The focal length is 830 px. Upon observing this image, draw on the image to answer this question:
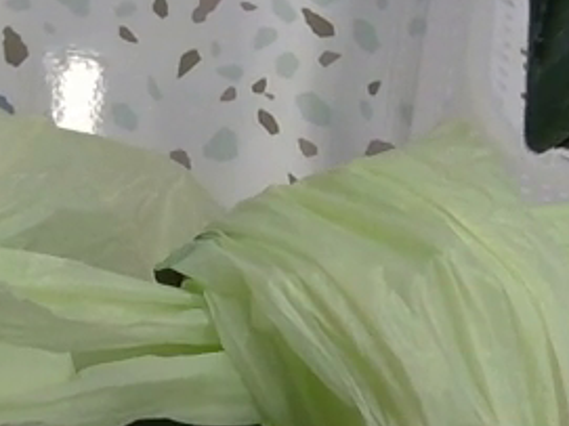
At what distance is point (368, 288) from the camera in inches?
4.03

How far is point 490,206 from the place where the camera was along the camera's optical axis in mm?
115

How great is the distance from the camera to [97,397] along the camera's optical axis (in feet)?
0.32

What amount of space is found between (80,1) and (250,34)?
8.5 cm

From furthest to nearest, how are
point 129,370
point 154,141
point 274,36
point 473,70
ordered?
point 274,36
point 154,141
point 473,70
point 129,370

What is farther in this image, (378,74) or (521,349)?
(378,74)

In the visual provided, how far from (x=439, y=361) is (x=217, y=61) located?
31.9cm

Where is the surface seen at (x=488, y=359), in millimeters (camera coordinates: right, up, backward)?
(25, -18, -104)

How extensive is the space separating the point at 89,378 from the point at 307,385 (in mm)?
27

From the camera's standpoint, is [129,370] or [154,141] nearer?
[129,370]

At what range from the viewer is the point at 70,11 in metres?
0.38

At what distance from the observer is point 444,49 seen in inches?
18.14

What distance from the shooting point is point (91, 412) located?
0.10 m

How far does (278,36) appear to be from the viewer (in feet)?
1.39

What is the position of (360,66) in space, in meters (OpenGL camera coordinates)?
(0.038, 0.075, -0.439)

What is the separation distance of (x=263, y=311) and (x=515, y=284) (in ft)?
0.11

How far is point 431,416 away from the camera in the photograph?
99 mm

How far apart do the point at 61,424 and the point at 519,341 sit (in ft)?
0.19

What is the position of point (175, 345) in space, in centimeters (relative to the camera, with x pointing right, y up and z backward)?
(-1.4, -1.7, -10.6)

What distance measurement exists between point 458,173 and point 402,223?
0.01 metres

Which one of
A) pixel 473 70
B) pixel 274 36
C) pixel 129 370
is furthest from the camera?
pixel 274 36

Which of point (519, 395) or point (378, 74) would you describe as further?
point (378, 74)

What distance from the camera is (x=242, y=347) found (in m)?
0.10
